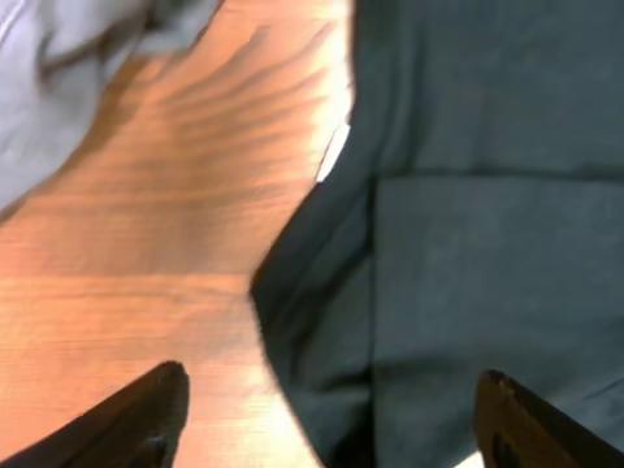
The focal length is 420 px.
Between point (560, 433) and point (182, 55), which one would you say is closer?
point (560, 433)

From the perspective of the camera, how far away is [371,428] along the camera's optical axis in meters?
0.256

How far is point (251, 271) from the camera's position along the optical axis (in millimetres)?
230

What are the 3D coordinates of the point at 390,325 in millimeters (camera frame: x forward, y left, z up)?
(238, -45, -52)

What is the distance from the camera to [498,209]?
0.714 feet

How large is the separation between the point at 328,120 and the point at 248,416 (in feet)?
0.590

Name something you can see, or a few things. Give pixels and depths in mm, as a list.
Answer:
- grey cloth (7,90): 132 mm

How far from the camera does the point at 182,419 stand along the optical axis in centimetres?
9.6

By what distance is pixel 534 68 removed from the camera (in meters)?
0.197

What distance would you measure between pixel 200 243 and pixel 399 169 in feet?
0.363

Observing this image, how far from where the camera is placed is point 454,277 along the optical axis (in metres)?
0.229

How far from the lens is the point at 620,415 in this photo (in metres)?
0.253

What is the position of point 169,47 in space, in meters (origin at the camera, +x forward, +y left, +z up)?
(0.177, 0.058, 0.077)

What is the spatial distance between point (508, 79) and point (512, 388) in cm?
17.0

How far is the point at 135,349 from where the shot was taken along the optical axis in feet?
0.804

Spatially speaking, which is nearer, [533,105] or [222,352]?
[533,105]

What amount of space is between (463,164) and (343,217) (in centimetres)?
6.7

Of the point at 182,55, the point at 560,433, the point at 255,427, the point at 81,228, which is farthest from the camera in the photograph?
the point at 255,427
